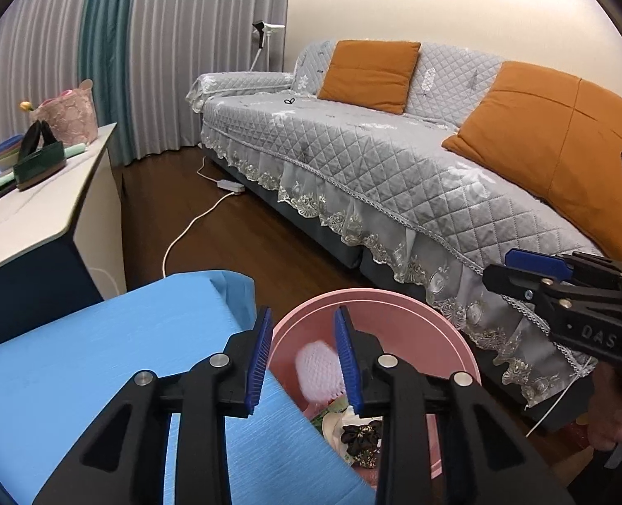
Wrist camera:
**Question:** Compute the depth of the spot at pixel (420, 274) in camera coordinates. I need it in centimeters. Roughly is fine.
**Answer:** It's roughly 51 cm from the lens.

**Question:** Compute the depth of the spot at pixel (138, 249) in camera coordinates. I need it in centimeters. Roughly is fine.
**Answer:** It's roughly 76 cm from the lens.

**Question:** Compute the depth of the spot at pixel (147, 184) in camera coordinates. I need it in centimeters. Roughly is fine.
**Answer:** It's roughly 121 cm from the lens.

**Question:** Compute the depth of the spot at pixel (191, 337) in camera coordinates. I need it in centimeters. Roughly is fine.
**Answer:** It's roughly 21 cm from the lens.

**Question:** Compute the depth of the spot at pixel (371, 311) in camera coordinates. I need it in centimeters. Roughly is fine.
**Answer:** It's roughly 33 cm from the lens.

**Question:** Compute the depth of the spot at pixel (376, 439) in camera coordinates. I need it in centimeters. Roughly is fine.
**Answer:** It's roughly 30 cm from the lens.

